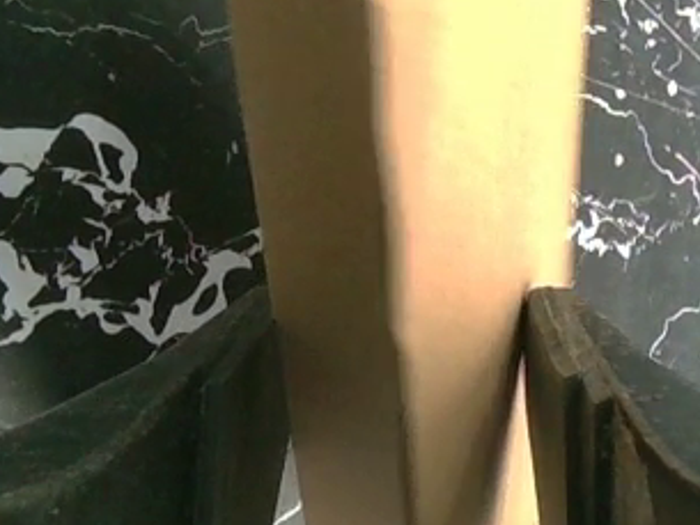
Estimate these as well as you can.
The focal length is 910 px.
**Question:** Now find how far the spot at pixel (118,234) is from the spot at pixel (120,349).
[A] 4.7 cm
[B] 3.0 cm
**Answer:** [B]

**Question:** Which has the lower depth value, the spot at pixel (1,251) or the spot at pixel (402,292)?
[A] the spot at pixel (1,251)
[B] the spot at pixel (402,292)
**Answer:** [B]

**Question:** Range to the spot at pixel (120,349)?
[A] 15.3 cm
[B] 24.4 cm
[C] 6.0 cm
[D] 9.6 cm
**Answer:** [B]

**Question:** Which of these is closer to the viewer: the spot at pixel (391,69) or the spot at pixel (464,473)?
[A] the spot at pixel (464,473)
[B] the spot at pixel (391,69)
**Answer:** [B]

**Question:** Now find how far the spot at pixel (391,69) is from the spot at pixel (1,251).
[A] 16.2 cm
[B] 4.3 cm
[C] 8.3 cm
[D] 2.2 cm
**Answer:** [A]

